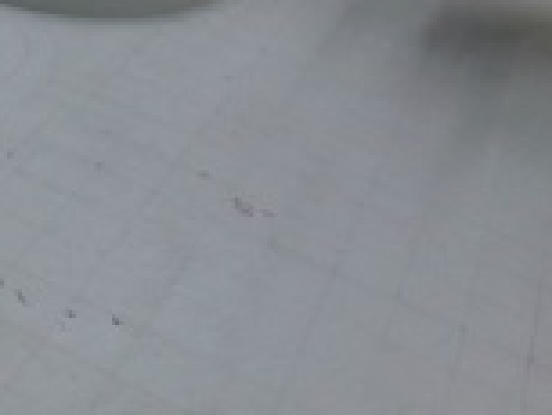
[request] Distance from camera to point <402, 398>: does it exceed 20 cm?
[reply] Yes.
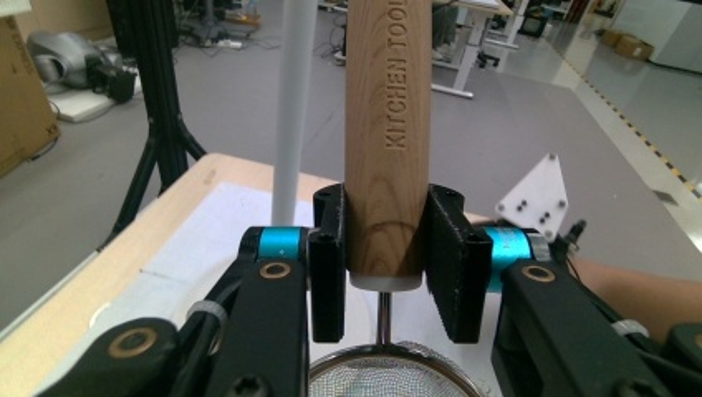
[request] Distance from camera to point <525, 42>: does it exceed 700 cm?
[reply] No.
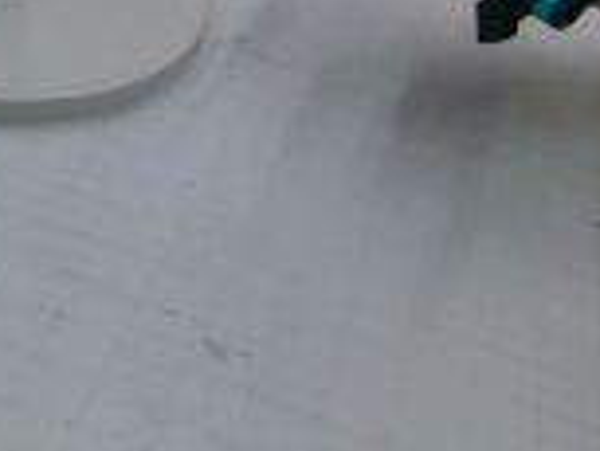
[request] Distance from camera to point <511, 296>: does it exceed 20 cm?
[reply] Yes.
